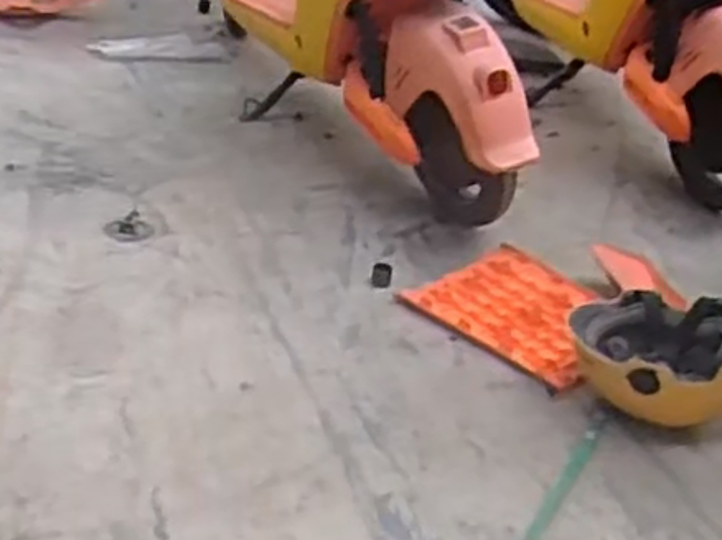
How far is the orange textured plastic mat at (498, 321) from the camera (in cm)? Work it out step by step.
Endpoints: (403, 290), (570, 387)
Actual span ≈ 30.7 cm
Span in pixels = √((570 − 403)² + (387 − 290)²) = 193 px
Focal length ≈ 1080 px
Depth = focal length × actual span ÷ span in pixels = 1080 × 30.7 ÷ 193 = 171.8 cm
